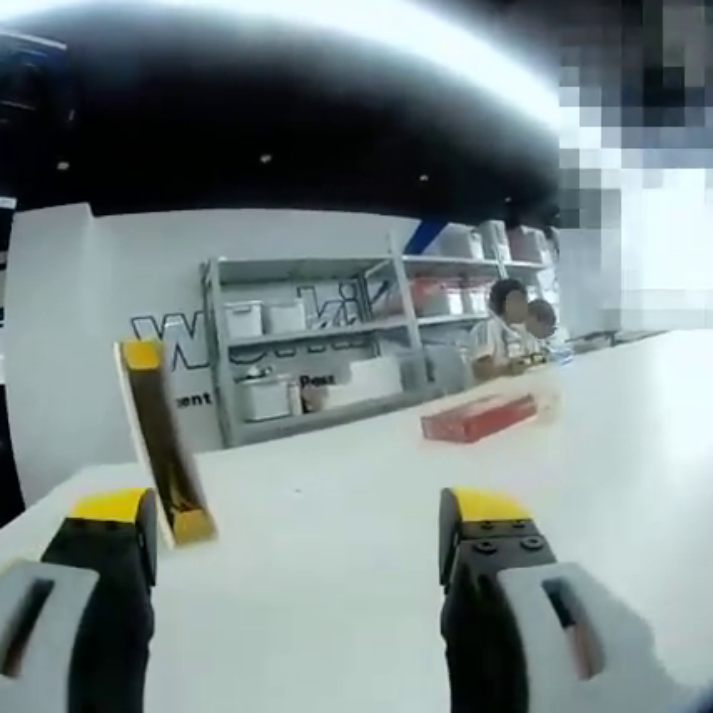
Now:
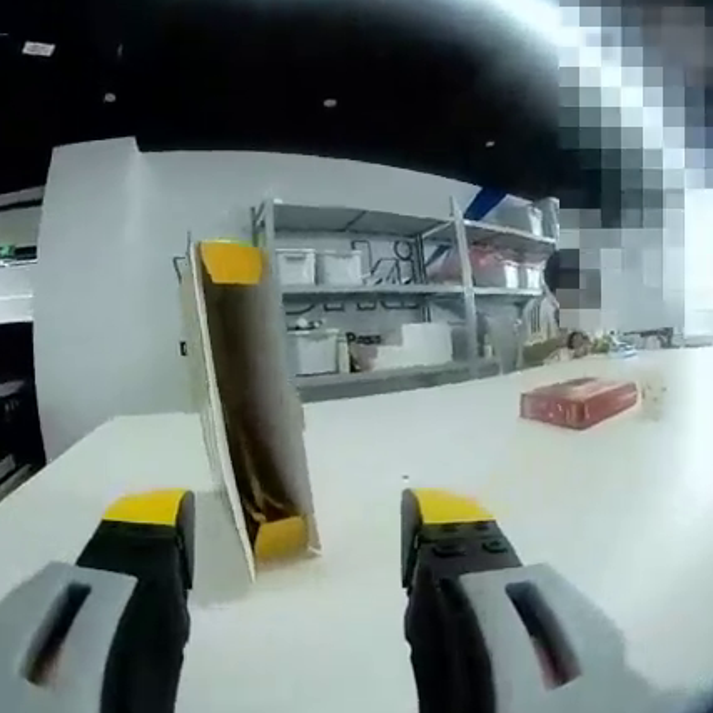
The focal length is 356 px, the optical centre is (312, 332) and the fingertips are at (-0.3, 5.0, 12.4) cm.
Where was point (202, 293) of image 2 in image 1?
[127, 375]
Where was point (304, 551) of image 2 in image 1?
[210, 538]
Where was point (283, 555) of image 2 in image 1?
[194, 539]
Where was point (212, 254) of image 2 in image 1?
[129, 349]
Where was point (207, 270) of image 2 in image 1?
[127, 360]
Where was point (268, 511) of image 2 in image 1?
[181, 508]
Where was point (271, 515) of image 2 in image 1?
[183, 510]
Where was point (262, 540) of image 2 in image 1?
[177, 526]
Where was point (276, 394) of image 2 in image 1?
[179, 443]
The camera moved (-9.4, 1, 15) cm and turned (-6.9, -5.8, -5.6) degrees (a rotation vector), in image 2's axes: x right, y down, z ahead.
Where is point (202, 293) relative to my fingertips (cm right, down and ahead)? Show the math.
In image 1: (127, 375)
Lens distortion: too large to triangulate
Estimated depth: about 21.7 cm
Right of the camera: about -6.9 cm
Down from the camera: about -2.5 cm
From the fingertips = (right, down, depth) - fingertips = (-6.9, -2.5, 21.7) - (-0.3, 5.0, 12.4) = (-6.6, -7.5, 9.3) cm
Is that point where the fingertips would close? no
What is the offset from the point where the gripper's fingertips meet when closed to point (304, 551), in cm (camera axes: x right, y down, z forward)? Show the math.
In image 1: (210, 538)
Lens distortion: too large to triangulate
Estimated depth: about 26.0 cm
Right of the camera: about -0.6 cm
Down from the camera: about 18.5 cm
From the fingertips = (right, down, depth) - fingertips = (-0.6, 18.5, 26.0) - (-0.3, 5.0, 12.4) = (-0.3, 13.5, 13.6) cm
Is that point where the fingertips would close? no
